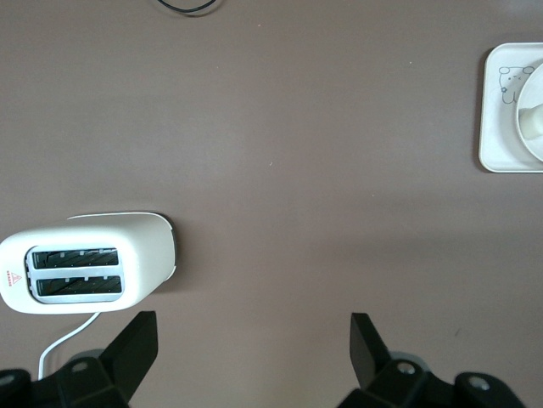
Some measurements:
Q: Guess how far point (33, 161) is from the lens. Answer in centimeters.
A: 61.8
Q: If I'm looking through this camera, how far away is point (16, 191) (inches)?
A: 24.6
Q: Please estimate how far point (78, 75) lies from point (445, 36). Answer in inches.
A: 26.1
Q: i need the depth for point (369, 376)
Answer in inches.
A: 4.7
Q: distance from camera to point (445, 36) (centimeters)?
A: 57.1
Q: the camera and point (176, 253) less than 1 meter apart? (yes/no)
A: Yes
